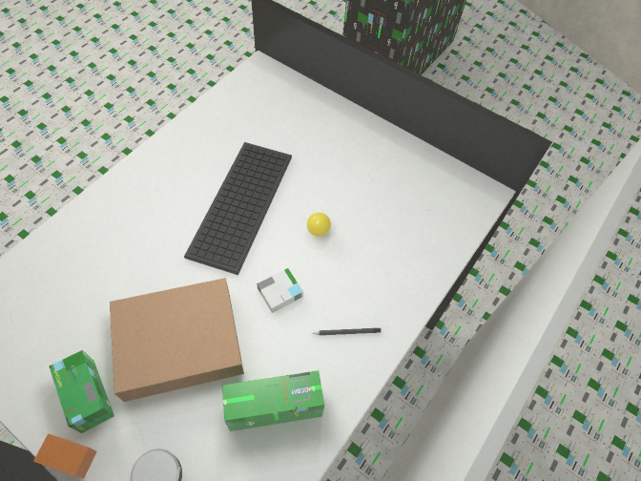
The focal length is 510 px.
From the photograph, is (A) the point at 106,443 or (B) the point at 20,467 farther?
(B) the point at 20,467

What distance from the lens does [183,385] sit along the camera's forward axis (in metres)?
0.991

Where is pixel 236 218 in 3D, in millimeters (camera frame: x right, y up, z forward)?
(-197, 52, 1197)

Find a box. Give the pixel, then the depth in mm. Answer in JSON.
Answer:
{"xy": [81, 391], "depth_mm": 928}

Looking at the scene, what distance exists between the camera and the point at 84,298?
1094mm

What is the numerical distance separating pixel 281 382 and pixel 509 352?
40.3 cm

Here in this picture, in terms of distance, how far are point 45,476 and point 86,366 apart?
89.3 centimetres

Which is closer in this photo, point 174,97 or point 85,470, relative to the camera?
point 85,470

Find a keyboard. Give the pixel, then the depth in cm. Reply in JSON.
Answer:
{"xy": [238, 209], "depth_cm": 120.9}

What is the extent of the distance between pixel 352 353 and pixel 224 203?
1.519ft

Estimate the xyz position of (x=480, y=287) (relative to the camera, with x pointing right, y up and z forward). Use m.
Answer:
(0.682, -0.202, 2.211)

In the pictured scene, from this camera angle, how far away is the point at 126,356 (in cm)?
97.0

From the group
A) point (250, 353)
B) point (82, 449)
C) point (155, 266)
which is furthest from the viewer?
point (155, 266)

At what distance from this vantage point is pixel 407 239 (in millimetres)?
1208

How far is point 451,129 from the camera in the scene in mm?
1280

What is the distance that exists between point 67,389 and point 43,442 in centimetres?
9.4

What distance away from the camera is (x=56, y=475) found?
0.916 meters

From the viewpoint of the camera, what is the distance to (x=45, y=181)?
7.851ft

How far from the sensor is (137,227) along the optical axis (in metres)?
1.191
